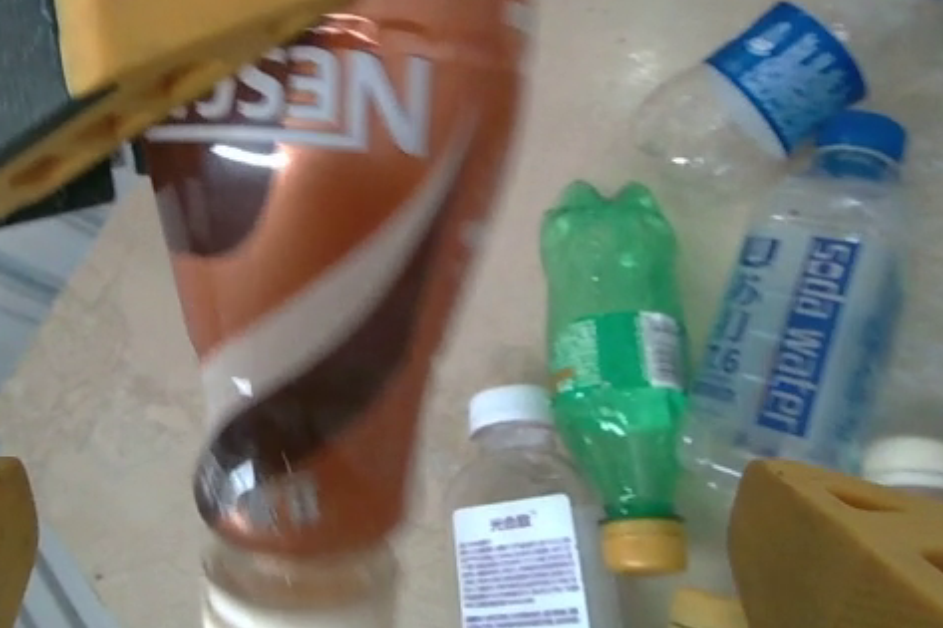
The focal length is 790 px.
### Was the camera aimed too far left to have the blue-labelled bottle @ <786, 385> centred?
yes

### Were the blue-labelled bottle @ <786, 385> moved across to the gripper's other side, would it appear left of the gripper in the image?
yes

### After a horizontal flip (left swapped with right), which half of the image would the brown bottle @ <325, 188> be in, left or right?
right

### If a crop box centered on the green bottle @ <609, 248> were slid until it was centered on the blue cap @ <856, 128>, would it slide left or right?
right

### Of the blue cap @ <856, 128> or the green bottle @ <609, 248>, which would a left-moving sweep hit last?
the green bottle

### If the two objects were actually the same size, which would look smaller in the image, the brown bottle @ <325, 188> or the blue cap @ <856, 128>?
the blue cap

